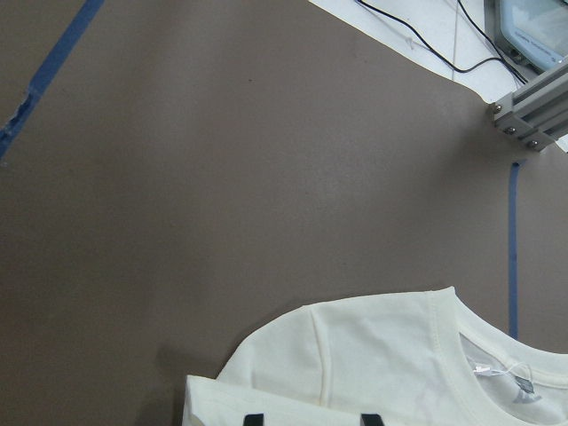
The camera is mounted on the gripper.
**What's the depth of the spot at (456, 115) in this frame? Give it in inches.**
Somewhere near 16.0 in.

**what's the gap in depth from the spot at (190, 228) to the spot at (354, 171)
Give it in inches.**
2.8 in more distance.

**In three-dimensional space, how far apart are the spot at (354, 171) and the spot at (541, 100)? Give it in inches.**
Roughly 7.9 in in a straight line.

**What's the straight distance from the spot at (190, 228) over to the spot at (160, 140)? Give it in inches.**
Estimated: 2.5 in.

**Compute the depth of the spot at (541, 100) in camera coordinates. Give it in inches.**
15.0 in or so.

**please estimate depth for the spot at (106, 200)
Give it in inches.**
It's about 9.7 in away.

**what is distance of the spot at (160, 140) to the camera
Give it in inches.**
10.8 in, roughly.

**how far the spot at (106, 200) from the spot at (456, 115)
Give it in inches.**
That's roughly 13.1 in.

